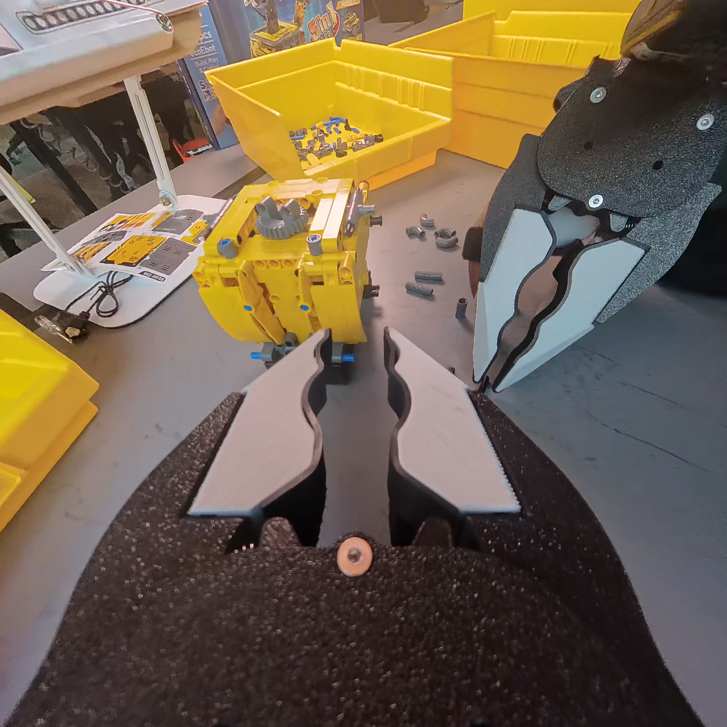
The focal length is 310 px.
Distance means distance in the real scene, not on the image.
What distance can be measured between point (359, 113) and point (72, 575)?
0.638 metres

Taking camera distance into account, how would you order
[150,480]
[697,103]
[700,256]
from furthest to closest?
[700,256] → [697,103] → [150,480]

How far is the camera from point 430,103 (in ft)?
1.241

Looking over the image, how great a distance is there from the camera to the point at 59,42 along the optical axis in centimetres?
21.0

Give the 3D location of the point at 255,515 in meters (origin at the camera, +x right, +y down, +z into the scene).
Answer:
(-0.022, 0.031, 0.063)

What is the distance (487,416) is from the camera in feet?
0.284

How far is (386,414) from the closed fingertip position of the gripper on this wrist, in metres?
0.075

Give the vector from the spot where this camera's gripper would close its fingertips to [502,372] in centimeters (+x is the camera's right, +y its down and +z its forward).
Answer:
(8.9, 2.0, 4.2)

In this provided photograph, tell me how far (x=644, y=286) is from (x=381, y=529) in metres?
0.185

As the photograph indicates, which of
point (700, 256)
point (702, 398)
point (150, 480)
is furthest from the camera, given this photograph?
point (700, 256)

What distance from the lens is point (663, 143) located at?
134 mm

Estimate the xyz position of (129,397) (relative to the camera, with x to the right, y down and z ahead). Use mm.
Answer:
(-183, 27, 238)

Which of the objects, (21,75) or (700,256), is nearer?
(21,75)

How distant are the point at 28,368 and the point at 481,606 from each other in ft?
0.948

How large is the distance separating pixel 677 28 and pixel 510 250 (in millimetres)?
89

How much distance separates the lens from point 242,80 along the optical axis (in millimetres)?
455

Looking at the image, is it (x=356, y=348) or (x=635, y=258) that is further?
(x=356, y=348)

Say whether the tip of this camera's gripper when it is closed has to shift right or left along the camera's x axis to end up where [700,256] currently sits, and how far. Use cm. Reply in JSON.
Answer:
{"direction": "right", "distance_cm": 25.7}

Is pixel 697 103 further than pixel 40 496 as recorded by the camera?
No

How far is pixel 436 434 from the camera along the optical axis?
81mm

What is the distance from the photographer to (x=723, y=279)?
222mm

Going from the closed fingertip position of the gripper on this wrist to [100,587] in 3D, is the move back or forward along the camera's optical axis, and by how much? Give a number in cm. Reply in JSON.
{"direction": "back", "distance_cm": 10.1}

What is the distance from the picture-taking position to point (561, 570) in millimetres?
54

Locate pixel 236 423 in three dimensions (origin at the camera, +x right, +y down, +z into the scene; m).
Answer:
(-0.035, 0.016, 0.084)

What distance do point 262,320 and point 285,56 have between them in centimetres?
52.4

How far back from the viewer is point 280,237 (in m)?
0.167

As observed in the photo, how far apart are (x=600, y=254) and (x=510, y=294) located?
0.044 m
